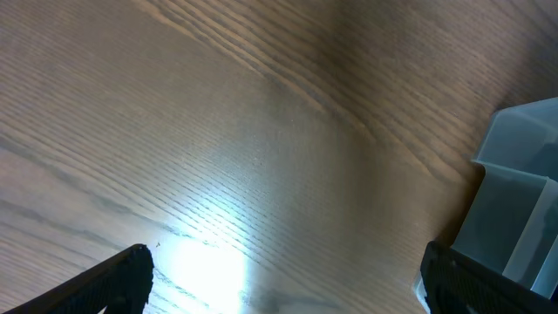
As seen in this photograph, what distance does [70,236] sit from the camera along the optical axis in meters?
0.301

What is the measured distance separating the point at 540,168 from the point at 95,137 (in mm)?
481

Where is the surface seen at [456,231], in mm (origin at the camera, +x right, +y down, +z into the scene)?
(204, 85, 325)

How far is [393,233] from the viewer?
32.1 cm

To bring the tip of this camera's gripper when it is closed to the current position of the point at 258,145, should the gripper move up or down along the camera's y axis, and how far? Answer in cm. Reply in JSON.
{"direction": "up", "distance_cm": 4.7}

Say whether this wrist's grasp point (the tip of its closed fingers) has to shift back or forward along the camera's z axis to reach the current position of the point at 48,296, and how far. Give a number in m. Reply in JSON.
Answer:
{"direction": "back", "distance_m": 0.033}

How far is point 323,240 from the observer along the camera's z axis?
31.7 centimetres

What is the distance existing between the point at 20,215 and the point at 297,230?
29.5 cm

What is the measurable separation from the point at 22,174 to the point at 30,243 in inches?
2.93

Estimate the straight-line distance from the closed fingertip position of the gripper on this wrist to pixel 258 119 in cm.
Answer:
21.9

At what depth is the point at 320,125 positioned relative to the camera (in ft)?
1.000

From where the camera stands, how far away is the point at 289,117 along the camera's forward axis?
30.2 centimetres

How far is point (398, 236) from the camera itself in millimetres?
322

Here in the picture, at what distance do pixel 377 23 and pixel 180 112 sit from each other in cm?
22.8

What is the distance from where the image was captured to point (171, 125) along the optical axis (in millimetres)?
296

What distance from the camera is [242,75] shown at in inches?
11.63

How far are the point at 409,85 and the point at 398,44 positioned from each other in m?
0.045

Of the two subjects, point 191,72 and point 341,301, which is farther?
point 341,301

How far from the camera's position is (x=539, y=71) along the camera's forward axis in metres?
0.313

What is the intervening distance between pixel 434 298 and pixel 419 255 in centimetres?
27.9

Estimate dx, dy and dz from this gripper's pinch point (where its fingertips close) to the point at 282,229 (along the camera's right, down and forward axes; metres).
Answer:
(0.003, 0.046, 0.218)

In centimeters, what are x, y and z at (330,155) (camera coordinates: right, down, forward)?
(5.4, -0.2, 30.9)

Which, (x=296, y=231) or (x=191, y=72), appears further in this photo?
(x=296, y=231)

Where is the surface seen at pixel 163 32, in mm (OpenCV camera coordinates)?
(-120, -128, 287)

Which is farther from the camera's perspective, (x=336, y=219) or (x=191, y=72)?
(x=336, y=219)
